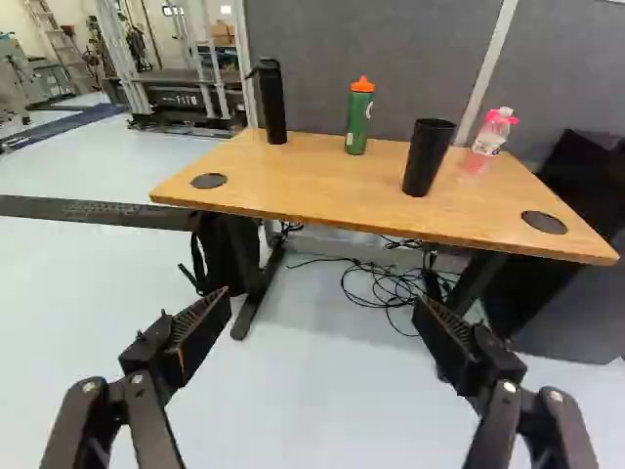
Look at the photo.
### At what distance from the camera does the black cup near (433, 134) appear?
roughly 471 mm

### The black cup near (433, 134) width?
roughly 72 mm

